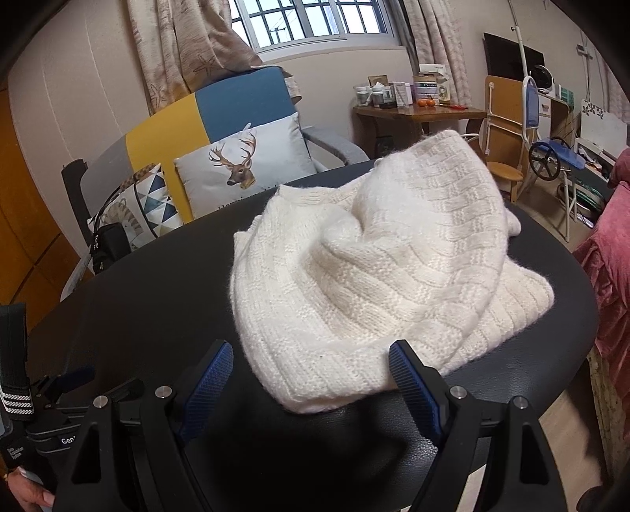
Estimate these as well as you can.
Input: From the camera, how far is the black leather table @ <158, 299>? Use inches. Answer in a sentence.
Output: The black leather table @ <158, 299> has a depth from the camera of 12.8 inches.
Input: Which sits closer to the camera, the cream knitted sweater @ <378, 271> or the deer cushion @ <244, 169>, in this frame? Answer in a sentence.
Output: For the cream knitted sweater @ <378, 271> versus the deer cushion @ <244, 169>, closer to the camera is the cream knitted sweater.
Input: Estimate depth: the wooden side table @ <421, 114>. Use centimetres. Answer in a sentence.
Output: From where the picture was taken, the wooden side table @ <421, 114> is about 77.6 centimetres away.
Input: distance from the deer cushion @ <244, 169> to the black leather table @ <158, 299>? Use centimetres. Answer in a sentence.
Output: Measured in 3D, the distance from the deer cushion @ <244, 169> to the black leather table @ <158, 299> is 66.6 centimetres.
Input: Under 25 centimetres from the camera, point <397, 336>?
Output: Yes.
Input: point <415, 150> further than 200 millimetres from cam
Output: Yes.
